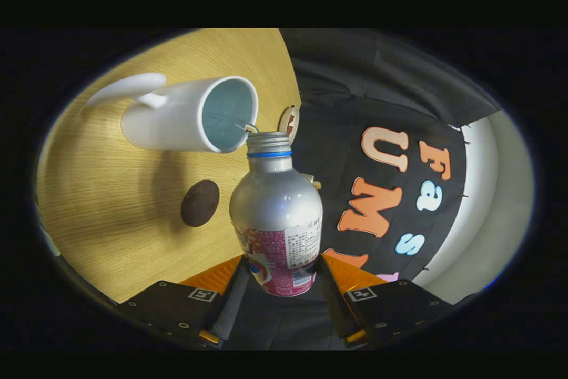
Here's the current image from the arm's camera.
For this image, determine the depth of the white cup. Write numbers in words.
Three inches

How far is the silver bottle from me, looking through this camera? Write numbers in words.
Four inches

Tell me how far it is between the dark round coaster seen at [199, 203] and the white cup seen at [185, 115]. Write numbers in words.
Eight inches

